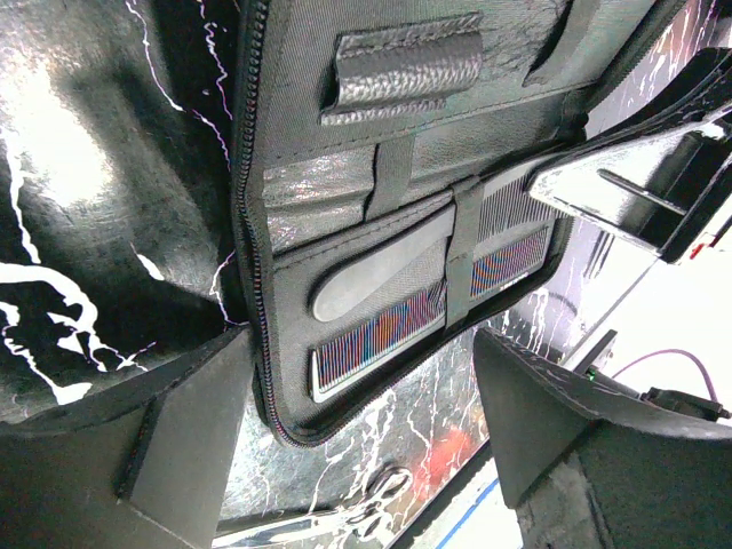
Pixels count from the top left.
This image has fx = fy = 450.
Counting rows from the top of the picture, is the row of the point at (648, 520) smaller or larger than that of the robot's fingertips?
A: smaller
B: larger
B
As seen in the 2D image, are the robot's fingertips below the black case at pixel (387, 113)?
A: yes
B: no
A
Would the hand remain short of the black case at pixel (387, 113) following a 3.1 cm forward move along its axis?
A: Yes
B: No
A
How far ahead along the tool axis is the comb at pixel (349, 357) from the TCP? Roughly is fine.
1 cm.
